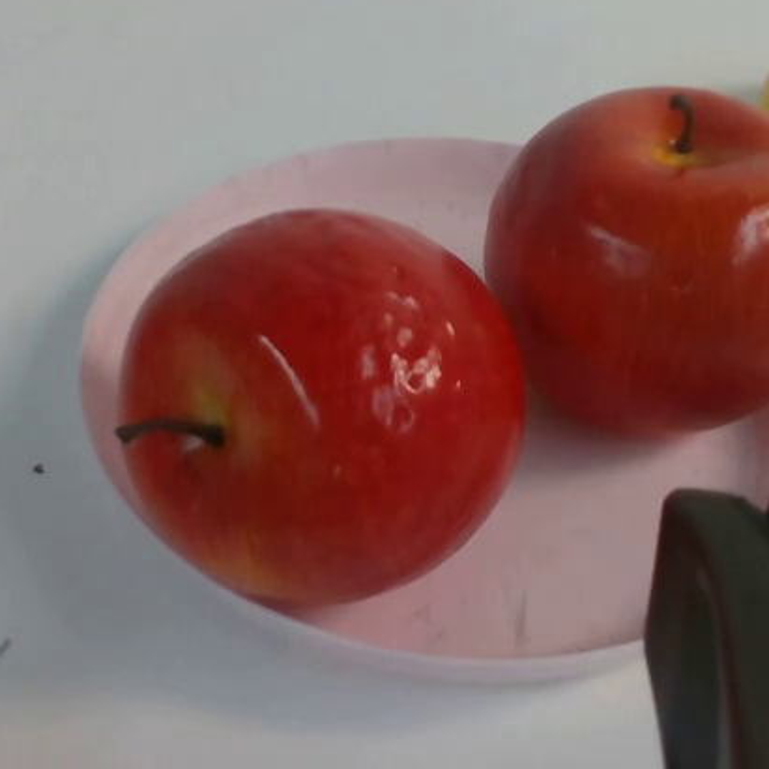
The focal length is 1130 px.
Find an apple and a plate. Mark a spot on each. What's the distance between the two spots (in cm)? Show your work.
Apple: at (668, 236), depth ≈ 23.4 cm
Plate: at (539, 599), depth ≈ 24.8 cm
Offset across the image ≈ 8.2 cm
Depth offset = 24.8 - 23.4 = 1.4 cm
Distance = sqrt(offset across the image^2 + depth offset^2) = sqrt(8.2^2 + 1.4^2) = 8.3 cm
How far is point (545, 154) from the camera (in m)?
0.26
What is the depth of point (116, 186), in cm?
36.4
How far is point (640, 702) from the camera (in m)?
0.23
